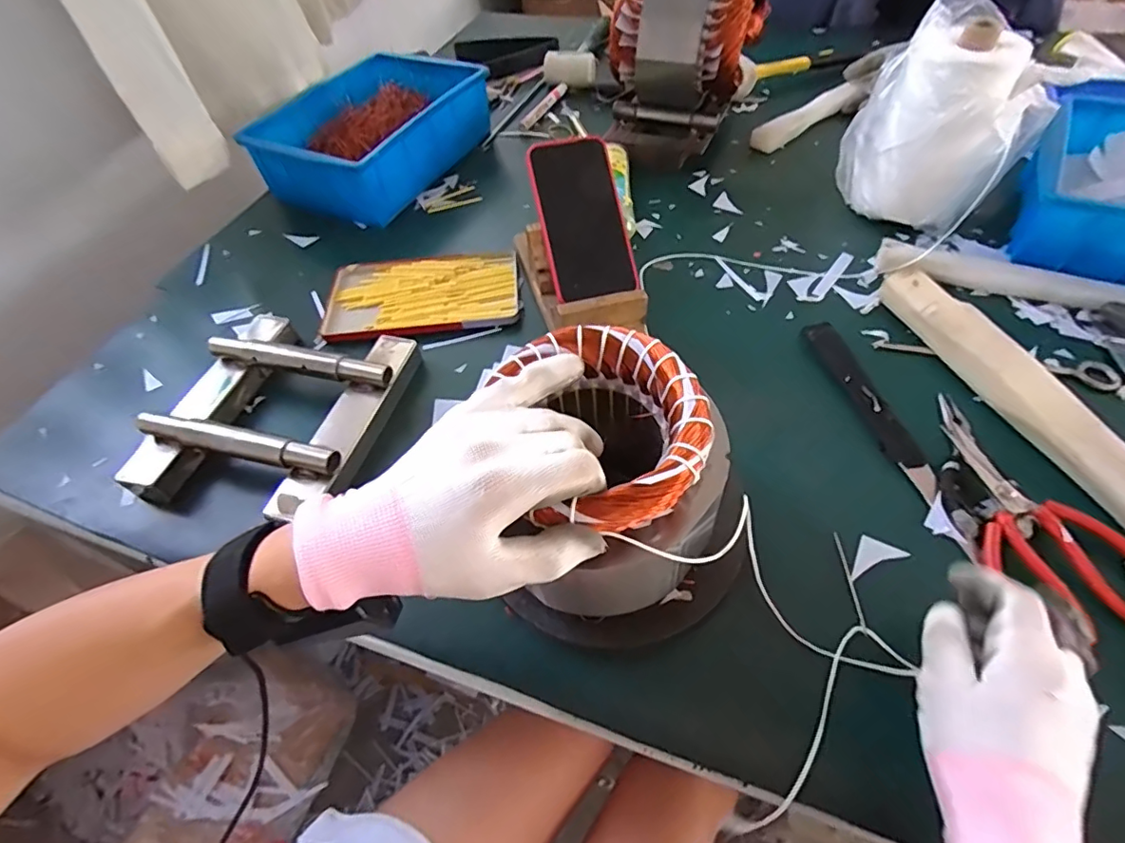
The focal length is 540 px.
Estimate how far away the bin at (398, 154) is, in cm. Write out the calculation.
Edge pixels: (278, 200), (488, 70)
Actual span across the view ≈ 32.3 cm
Span in the image = √((488 - 278)² + (200 - 70)²) = 247 px
Depth = focal length × actual span / span in the image = 540 × 32.3 / 247 = 70.6 cm
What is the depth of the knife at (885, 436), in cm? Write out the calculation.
Edge pixels: (812, 325), (976, 558)
Actual span across the view ≈ 23.0 cm
Span in the image = √((976 - 812)² + (558 - 325)²) = 285 px
Depth = focal length × actual span / span in the image = 540 × 23.0 / 285 = 43.6 cm
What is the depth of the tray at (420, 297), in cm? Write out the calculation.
Edge pixels: (327, 304), (519, 288)
Actual span across the view ≈ 20.4 cm
Span in the image = √((519 - 327)² + (304 - 288)²) = 193 px
Depth = focal length × actual span / span in the image = 540 × 20.4 / 193 = 57.1 cm
